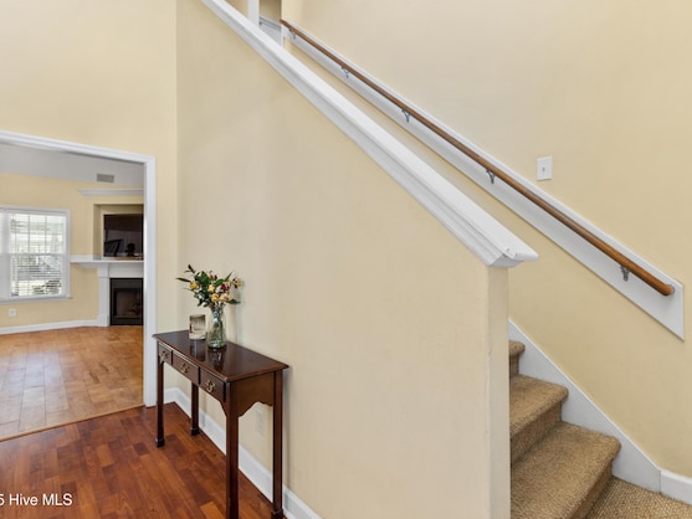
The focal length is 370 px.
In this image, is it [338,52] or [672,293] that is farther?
[338,52]

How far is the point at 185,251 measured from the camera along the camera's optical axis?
300cm

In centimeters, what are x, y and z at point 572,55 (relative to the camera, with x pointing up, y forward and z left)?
(105, 188, -116)

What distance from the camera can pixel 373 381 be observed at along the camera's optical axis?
1.33 m

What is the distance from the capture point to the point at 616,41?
1729 mm

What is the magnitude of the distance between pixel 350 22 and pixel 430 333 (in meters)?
3.11

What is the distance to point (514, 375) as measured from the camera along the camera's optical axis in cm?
203

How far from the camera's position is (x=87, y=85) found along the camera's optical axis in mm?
2846

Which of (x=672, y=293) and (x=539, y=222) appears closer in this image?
(x=672, y=293)

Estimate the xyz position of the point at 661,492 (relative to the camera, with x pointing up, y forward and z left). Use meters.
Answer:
(-1.02, 1.60, -1.39)

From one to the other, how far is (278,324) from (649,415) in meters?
1.75

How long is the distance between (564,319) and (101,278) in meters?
7.13

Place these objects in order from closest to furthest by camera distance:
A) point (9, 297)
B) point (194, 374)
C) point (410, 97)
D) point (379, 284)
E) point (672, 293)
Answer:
point (379, 284), point (672, 293), point (194, 374), point (410, 97), point (9, 297)

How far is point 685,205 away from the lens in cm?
156

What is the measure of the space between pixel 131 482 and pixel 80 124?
2.46 m

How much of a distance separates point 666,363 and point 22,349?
6489 mm

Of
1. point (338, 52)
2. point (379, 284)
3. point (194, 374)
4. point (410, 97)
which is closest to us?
point (379, 284)

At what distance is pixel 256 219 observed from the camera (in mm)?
2032

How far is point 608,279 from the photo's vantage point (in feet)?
5.78

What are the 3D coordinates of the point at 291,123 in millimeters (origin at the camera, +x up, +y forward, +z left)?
(645, 1778, 258)

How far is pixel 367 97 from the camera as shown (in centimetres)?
300

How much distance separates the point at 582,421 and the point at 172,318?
2.97 metres

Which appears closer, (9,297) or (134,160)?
(134,160)
